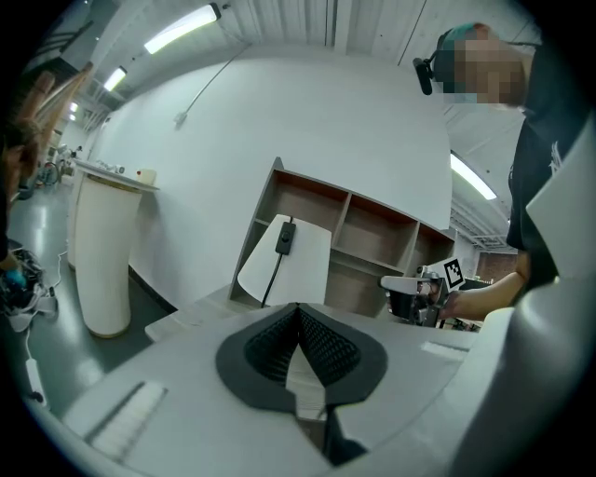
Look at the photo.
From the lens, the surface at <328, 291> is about 61 centimetres away.
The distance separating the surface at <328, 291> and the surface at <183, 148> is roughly 126 centimetres.
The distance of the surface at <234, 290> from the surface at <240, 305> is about 7 centimetres.
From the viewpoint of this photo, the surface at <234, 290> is 52 centimetres away.
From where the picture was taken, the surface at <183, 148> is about 71 centimetres away.
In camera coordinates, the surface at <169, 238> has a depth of 71 centimetres.
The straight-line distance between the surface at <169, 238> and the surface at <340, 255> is 101 centimetres.
